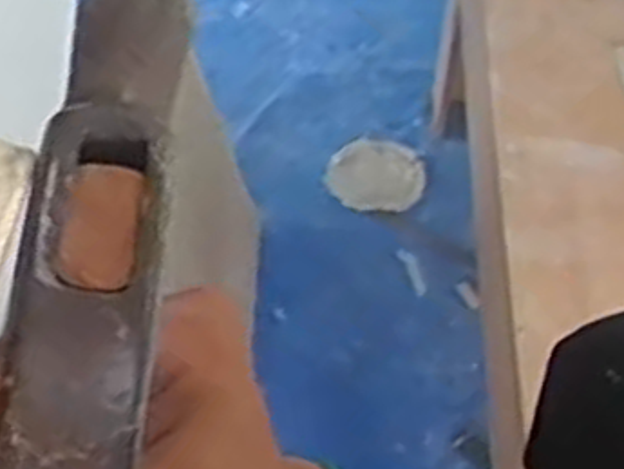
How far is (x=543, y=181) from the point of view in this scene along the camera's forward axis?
5.083 feet

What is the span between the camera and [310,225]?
2304 mm

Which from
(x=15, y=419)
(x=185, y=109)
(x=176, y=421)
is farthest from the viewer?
(x=185, y=109)

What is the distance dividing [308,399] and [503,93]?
2.250 feet

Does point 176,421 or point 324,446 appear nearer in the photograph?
point 176,421

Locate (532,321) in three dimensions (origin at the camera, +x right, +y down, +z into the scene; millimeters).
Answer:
(249, 98, 1361)

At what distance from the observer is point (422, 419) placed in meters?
2.008

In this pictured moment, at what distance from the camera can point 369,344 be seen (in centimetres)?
213.1

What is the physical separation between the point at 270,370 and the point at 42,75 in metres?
0.934

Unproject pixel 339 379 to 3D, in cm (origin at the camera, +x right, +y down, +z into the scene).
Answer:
(4.7, 24.7, 208.5)

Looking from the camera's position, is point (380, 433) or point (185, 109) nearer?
point (380, 433)

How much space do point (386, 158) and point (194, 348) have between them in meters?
2.097

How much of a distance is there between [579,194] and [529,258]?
179 millimetres

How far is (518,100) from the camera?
64.64 inches

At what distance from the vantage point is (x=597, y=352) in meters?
0.673

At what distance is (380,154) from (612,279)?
3.573 feet

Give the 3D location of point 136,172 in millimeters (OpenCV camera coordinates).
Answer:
(-30, -10, 206)

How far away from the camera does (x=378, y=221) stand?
234.5 centimetres

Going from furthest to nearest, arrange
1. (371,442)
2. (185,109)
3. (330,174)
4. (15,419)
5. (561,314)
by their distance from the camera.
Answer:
(330,174) → (185,109) → (371,442) → (561,314) → (15,419)

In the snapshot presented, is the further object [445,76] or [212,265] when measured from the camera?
[445,76]

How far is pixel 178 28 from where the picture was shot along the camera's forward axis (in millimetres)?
215

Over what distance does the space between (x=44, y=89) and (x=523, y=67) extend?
0.687 meters

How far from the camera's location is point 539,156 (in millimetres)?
1586
